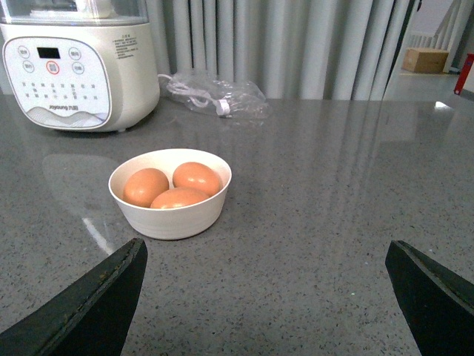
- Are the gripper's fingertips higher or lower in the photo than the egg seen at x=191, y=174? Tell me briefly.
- The gripper's fingertips are lower in the photo.
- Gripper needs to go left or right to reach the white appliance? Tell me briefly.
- Going by the photo, left.
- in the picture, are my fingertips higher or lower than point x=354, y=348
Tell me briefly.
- The fingertips are higher in the picture.
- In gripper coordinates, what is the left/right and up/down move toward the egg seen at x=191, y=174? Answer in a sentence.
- Shift 5.6 cm left and 7.8 cm down.
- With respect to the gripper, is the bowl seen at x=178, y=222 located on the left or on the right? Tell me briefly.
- Left!
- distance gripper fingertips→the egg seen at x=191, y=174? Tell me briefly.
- 21.6 cm.
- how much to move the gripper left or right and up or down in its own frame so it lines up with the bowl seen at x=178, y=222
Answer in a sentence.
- You'd move 6.0 cm left and 9.0 cm down.
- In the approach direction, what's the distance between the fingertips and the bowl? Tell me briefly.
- About 12.9 cm, forward only.
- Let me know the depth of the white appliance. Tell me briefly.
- Maybe 40.6 cm.
